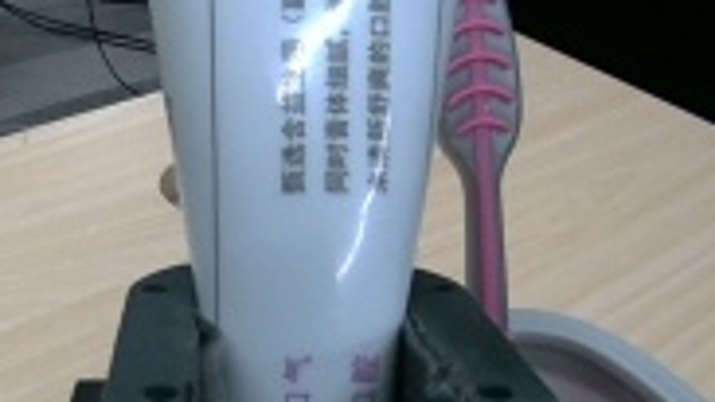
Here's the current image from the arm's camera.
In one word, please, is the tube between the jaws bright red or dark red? White
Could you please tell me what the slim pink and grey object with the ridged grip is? A toothbrush
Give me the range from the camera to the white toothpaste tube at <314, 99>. 84 mm.
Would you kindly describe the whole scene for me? A pale tube with printed characters stands between two dark gripper jaws, above a light wood-look surface. To its right is a slim pink and grey item beside a container with a pale grey rim. Some dark cables are visible in the upper left.
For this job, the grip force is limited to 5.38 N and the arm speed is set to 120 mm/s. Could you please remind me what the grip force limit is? 5.38 N
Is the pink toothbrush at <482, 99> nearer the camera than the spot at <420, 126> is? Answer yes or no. no
